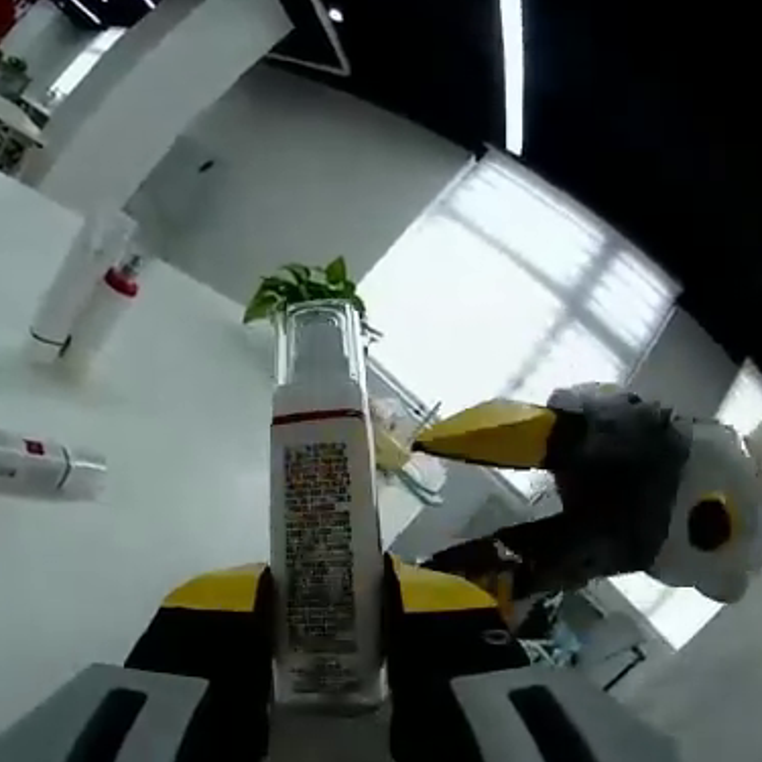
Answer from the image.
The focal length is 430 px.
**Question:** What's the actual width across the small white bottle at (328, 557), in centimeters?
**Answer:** 2.6cm

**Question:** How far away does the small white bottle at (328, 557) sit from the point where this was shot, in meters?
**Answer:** 0.098m

